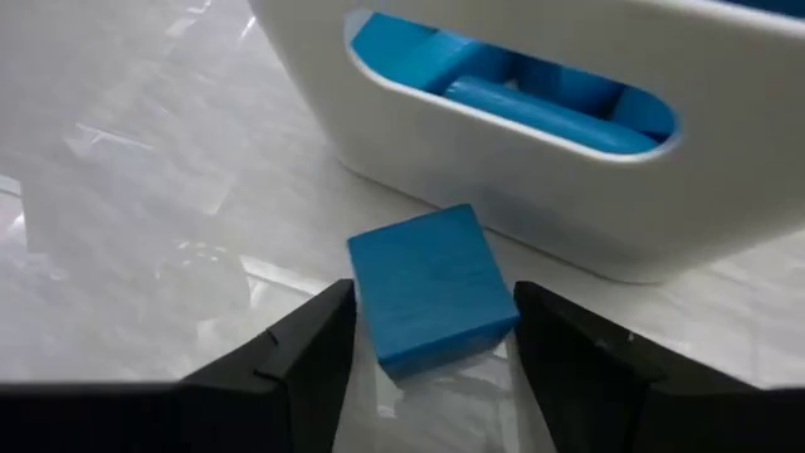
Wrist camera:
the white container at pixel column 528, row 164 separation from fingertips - 4.5 centimeters
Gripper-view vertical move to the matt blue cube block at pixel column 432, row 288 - up
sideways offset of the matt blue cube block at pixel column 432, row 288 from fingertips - 0.4 centimeters left
